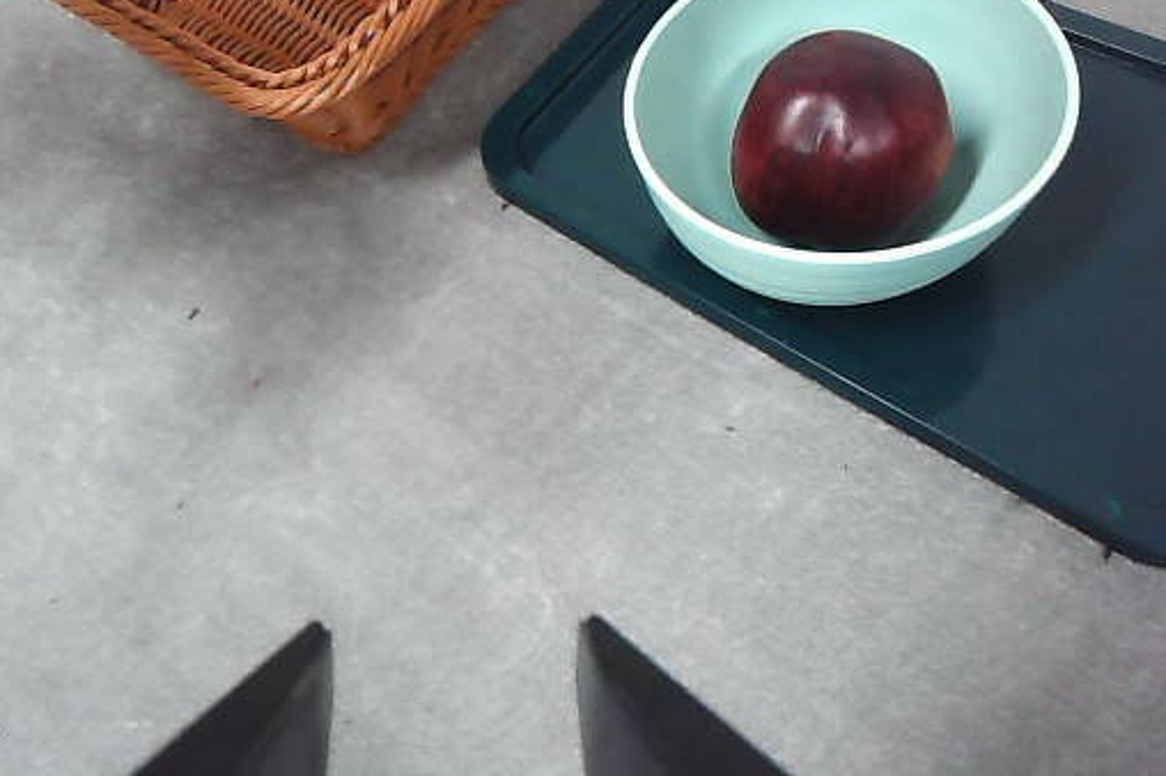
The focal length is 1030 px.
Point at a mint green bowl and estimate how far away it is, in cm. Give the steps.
Location: (995, 47)
Edge pixels: (659, 210), (1047, 16)
Span in pixels = √((1047 - 659)² + (210 - 16)²) = 434 px
Actual span ≈ 12.0 cm
Distance from the camera = focal length · actual span / span in pixels = 1030 · 12.0 / 434 = 28.5 cm
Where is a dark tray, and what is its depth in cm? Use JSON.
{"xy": [1020, 363], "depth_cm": 30.4}
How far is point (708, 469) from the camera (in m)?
0.313
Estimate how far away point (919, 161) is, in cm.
29.1
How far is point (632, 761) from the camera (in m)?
0.095
